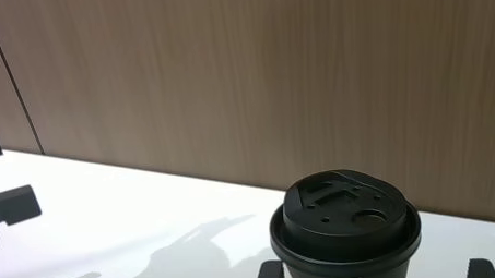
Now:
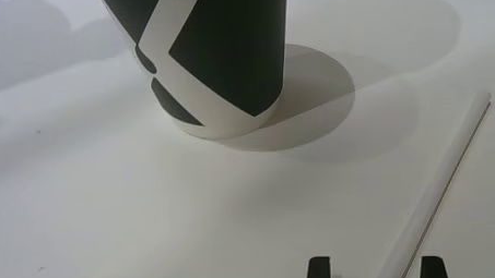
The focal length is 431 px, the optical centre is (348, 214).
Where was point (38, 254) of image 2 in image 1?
out of view
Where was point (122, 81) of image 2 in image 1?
out of view
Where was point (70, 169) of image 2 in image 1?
out of view
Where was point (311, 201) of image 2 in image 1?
out of view
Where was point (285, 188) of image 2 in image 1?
out of view
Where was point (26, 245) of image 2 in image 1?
out of view
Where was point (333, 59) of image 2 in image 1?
out of view
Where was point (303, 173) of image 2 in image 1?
out of view
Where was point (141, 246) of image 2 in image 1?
out of view
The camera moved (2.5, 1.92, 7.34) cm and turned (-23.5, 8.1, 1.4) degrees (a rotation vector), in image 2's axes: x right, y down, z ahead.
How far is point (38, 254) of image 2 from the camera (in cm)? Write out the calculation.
Same point in image 1: out of view, so can't triangulate
Estimated depth ≈ 18.7 cm
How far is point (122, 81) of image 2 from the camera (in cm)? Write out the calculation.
Same point in image 1: out of view, so can't triangulate
Estimated depth ≈ 26.2 cm
